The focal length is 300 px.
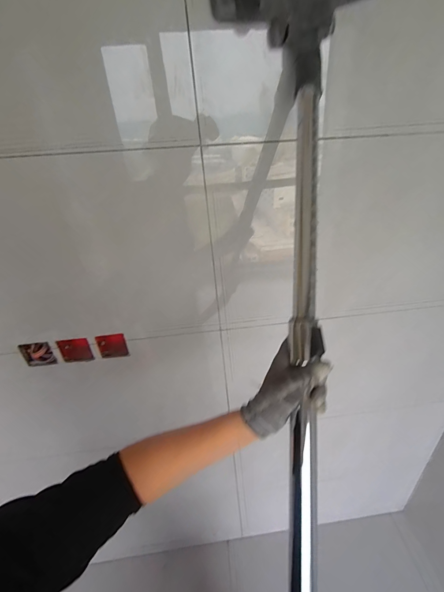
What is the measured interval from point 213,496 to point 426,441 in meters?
1.00

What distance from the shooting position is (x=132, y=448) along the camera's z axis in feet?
1.40

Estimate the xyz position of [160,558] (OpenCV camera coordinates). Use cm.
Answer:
(-28.8, 123.7, 134.7)

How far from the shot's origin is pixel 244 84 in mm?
511

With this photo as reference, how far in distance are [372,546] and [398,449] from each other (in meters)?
0.58

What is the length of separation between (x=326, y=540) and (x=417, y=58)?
6.031ft

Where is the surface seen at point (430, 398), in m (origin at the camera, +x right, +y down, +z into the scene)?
(0.706, 0.347, 0.931)

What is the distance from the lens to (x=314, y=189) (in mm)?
424

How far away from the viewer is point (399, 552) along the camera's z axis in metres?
1.16

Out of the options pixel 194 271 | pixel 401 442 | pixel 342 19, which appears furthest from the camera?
pixel 401 442

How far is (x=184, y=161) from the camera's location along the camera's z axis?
0.57 meters

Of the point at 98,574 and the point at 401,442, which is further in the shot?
the point at 98,574

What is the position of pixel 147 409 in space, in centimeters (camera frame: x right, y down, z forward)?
(-21.3, 33.1, 85.9)

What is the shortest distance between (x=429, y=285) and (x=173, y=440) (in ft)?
2.33

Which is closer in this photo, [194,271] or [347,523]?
[194,271]

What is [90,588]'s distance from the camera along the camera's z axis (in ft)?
4.20

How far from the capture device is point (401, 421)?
99.6 cm

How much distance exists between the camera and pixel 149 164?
57.5cm

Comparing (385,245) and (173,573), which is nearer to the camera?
(385,245)

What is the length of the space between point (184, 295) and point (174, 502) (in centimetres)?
121.8

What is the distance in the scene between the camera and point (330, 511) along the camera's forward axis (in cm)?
129.5

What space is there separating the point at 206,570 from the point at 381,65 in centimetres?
184.2

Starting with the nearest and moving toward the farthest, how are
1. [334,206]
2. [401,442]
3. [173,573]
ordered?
[334,206] < [401,442] < [173,573]
